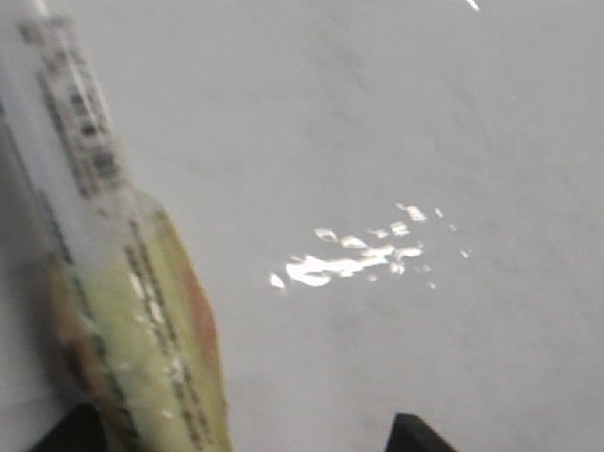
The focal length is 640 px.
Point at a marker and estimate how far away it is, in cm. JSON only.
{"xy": [139, 353], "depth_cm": 9.9}
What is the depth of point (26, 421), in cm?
11.2
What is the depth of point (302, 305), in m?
0.142
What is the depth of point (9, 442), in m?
0.111
